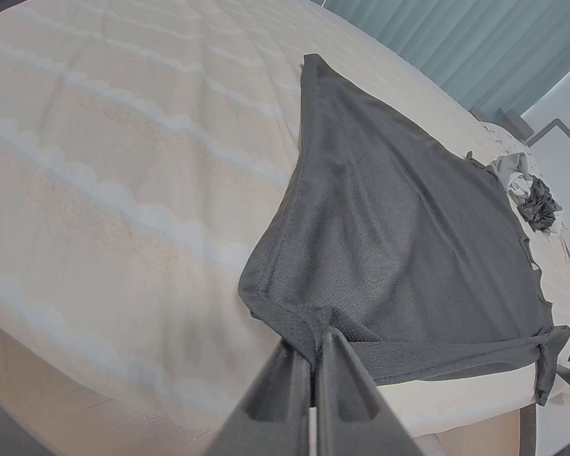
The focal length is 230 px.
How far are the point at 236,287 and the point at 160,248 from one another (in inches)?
1.82

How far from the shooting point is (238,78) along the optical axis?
0.228m

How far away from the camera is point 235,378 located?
0.346ft

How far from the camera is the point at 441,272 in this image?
197mm

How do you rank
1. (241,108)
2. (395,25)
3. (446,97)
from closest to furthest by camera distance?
(241,108) → (446,97) → (395,25)

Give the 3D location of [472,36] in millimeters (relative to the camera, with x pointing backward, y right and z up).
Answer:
(-919, 1180, 1232)

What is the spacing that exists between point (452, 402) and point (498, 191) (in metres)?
0.477

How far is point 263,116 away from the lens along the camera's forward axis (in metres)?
0.212

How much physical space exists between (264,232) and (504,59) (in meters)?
2.047

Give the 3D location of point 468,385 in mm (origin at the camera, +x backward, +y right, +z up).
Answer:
(-152, 160, -148)

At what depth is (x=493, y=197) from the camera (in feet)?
1.210

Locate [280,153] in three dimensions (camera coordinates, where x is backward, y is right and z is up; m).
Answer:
(-0.196, -0.005, 0.064)

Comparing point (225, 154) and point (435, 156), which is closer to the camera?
point (225, 154)

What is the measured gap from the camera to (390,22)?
41.27 inches

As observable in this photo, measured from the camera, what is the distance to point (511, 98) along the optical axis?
3.729ft

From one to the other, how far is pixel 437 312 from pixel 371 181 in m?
0.136

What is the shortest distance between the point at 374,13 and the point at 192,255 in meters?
1.713

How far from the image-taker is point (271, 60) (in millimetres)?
281

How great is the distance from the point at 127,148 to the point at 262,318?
0.137 meters

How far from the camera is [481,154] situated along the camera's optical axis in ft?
1.953

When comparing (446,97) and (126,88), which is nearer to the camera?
(126,88)

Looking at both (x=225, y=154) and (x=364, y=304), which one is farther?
(x=225, y=154)

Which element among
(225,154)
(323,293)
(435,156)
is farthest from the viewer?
(435,156)
